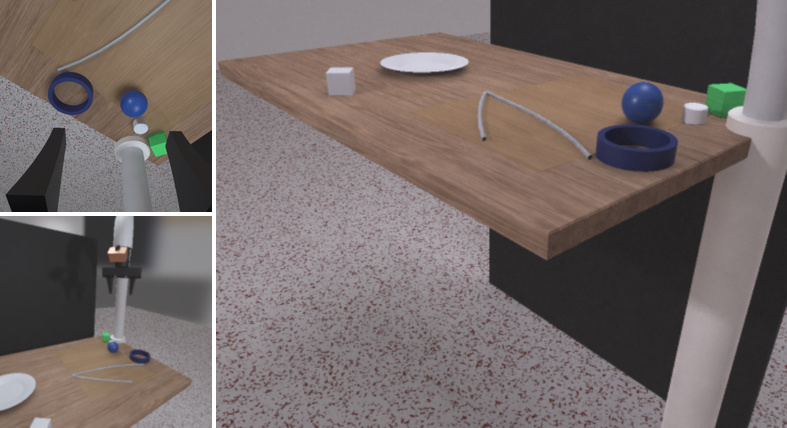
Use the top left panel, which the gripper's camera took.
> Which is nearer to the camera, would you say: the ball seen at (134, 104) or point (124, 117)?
ball seen at (134, 104)
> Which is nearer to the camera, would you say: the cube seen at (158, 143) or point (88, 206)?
cube seen at (158, 143)
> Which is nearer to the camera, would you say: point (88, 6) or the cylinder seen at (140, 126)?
point (88, 6)
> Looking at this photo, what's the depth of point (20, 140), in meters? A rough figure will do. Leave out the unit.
1.78
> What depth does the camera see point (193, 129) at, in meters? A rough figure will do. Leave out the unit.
0.54
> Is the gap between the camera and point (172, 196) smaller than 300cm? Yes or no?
Yes
